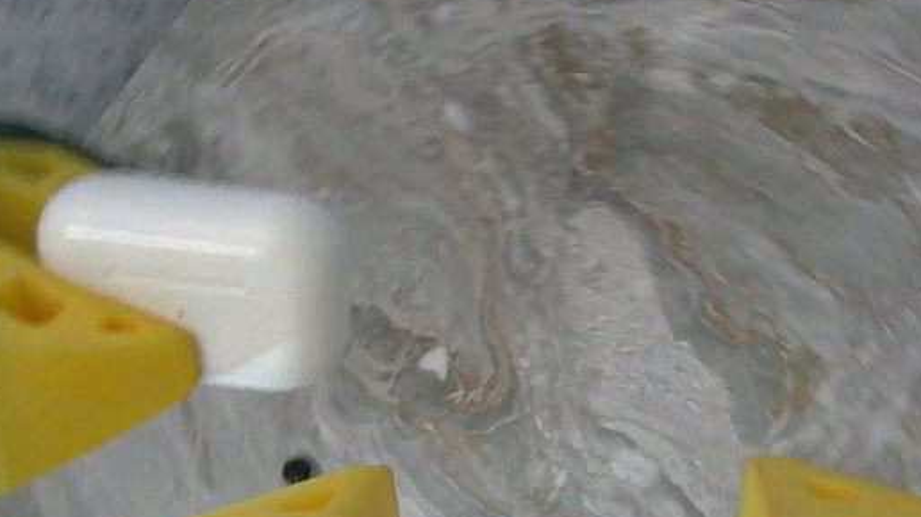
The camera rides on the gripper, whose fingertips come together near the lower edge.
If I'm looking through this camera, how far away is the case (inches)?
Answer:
That's 5.2 inches.
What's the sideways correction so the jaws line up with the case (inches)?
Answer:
Something like 2.7 inches to the left.
